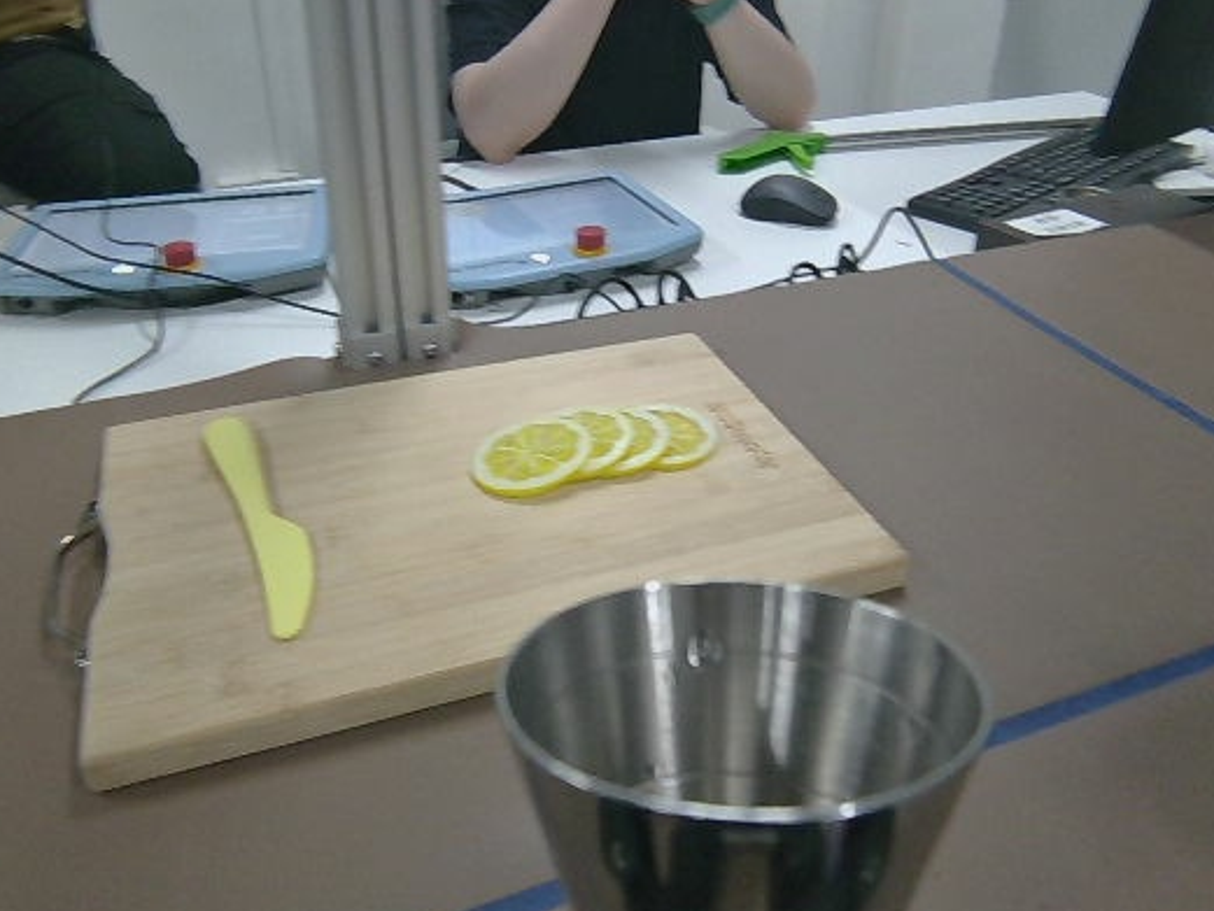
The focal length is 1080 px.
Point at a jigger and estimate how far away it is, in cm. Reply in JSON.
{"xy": [744, 751], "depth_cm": 13.5}
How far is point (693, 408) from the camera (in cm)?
57.4
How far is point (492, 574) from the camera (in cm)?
45.5
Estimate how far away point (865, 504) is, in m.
0.53
